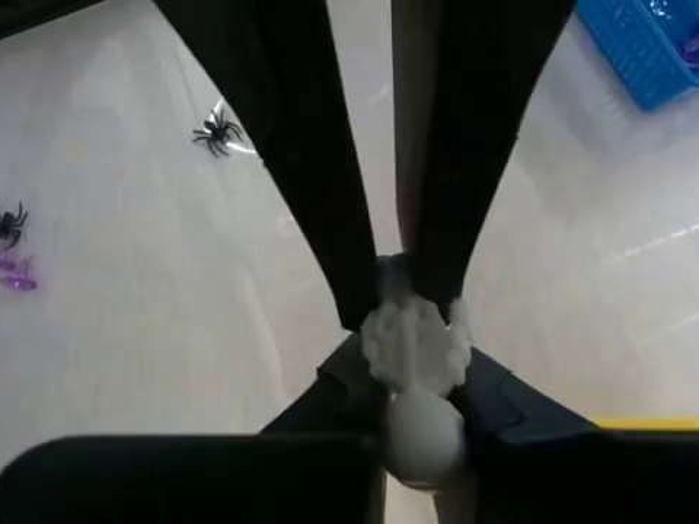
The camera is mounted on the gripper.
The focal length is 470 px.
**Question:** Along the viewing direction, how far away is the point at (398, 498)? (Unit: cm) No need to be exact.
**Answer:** 26 cm

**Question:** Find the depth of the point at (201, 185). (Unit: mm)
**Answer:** 315 mm

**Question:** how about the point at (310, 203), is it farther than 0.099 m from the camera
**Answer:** Nope

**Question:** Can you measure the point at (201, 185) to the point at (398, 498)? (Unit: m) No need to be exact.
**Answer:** 0.23 m

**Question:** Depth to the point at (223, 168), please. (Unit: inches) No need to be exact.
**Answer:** 12 in

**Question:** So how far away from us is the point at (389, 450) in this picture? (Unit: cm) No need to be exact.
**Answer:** 6 cm

